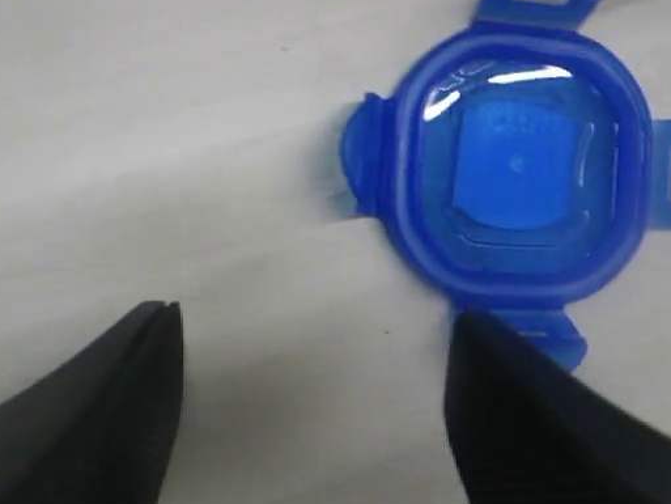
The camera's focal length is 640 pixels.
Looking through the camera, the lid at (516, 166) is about 197 mm away.
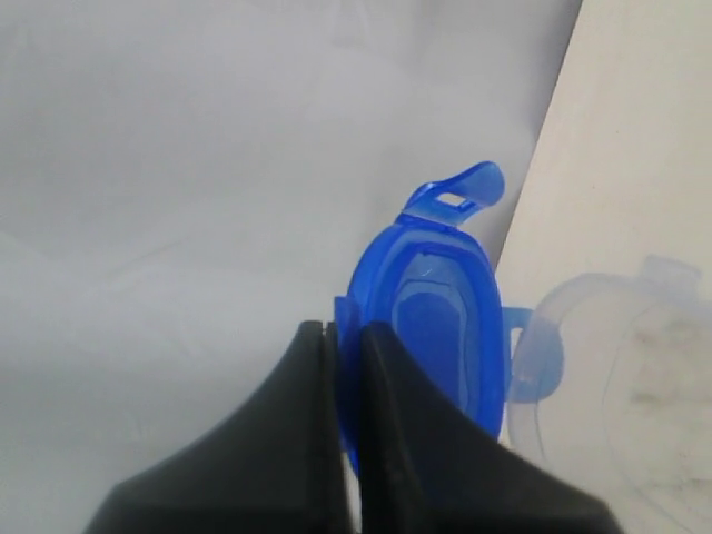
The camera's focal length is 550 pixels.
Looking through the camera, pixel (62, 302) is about 358 mm away.
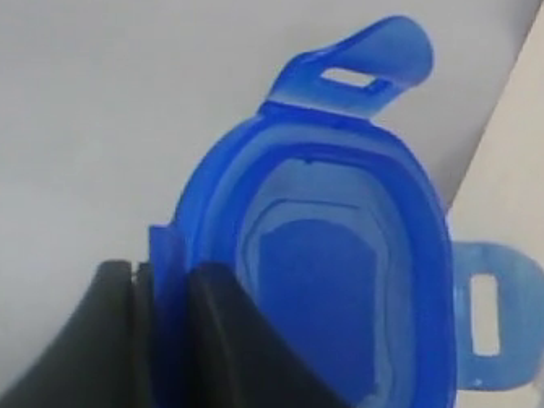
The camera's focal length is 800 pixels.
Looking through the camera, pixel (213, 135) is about 390 mm away.
